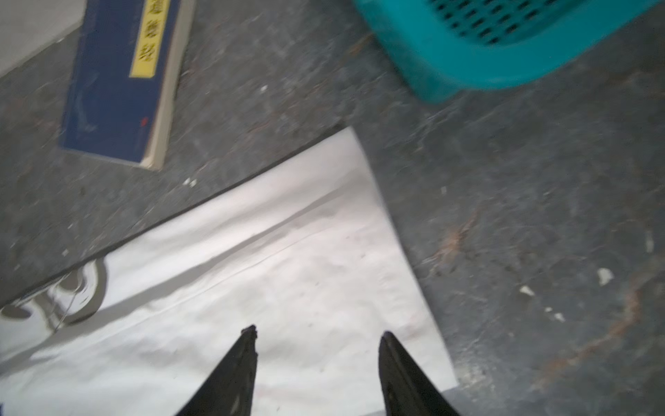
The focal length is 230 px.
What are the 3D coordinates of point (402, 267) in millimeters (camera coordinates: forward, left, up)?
(181, -65, -43)

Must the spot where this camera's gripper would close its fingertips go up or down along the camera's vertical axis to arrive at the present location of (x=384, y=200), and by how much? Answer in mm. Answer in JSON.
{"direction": "up", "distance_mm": 56}

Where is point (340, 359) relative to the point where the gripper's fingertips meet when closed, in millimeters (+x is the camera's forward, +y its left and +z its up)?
(92, -19, -63)

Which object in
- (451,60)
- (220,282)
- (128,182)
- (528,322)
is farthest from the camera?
(128,182)

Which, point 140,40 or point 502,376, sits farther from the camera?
point 140,40

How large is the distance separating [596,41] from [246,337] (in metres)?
0.151

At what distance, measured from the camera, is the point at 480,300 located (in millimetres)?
170

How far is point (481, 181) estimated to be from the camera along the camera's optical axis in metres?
0.174

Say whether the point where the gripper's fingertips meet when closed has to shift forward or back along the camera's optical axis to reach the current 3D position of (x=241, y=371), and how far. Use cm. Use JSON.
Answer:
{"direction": "back", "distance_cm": 2.1}

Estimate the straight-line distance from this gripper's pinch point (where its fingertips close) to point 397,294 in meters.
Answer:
0.107

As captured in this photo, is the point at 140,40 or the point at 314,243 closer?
the point at 314,243

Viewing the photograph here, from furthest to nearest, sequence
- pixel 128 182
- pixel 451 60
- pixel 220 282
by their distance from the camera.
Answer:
pixel 128 182, pixel 220 282, pixel 451 60

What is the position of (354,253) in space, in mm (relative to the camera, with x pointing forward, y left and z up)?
(189, -29, -34)

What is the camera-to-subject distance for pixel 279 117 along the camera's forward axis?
20.9cm

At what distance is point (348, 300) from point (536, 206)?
151 mm

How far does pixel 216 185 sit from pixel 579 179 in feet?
0.926

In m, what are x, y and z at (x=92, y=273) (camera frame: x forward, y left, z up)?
(0.240, 0.233, -0.063)

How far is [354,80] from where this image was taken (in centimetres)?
19.8

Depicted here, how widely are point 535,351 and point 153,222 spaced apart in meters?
0.331

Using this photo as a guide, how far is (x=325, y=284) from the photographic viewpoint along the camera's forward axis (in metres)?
0.192

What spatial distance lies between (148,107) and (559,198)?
13.46 inches

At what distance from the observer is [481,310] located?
0.170m

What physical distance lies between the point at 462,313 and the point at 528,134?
0.433 feet

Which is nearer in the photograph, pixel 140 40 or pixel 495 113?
pixel 495 113

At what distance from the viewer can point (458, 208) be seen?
0.176 metres

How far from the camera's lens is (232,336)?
205mm

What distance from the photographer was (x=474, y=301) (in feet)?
0.560
